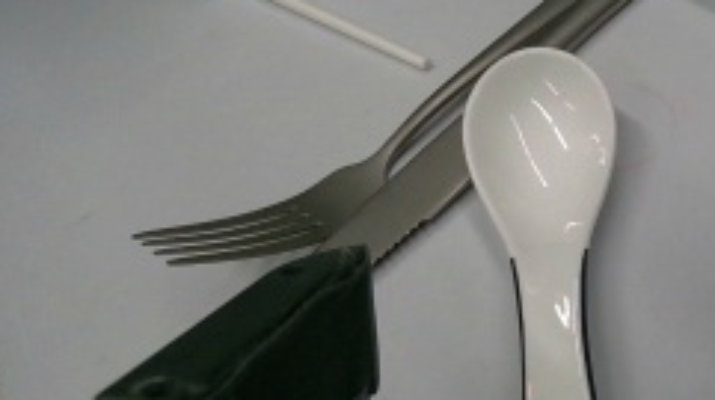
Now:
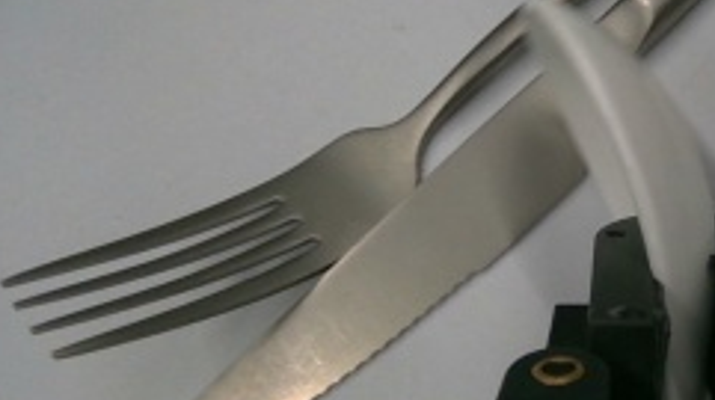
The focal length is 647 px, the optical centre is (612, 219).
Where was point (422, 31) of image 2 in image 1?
[383, 109]
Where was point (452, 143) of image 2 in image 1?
[406, 164]
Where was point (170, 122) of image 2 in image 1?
[215, 183]
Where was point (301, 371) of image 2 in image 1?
hidden
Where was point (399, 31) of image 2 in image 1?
[367, 112]
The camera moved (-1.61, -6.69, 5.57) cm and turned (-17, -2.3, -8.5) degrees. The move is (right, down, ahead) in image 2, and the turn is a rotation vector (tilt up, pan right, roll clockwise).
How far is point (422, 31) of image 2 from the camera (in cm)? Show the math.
Same point in image 1: (383, 109)
Lens distortion: small
Without the rotation = (383, 109) rotated by (17, 2.3, 8.5) degrees = (424, -138)
Parallax in y = -138 - 31 = -169 px
Pixels from centre = -138 - 219 = -357 px
Depth = (focal length * move down - pixels from centre * move ahead) / parallax = (647 * (-6.69) - (-357) * 5.57) / (-169) = (-4328.43 - (-1988.49)) / (-169) = -2339.94 / (-169) = 13.8 cm
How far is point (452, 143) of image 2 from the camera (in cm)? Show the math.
Same point in image 1: (406, 164)
Lens distortion: small
Without the rotation = (406, 164) rotated by (17, 2.3, 8.5) degrees = (445, -69)
Parallax in y = -69 - 143 = -212 px
Pixels from centre = -69 - 219 = -288 px
Depth = (focal length * move down - pixels from centre * move ahead) / parallax = (647 * (-6.69) - (-288) * 5.57) / (-212) = (-4328.43 - (-1604.16)) / (-212) = -2724.27 / (-212) = 12.9 cm
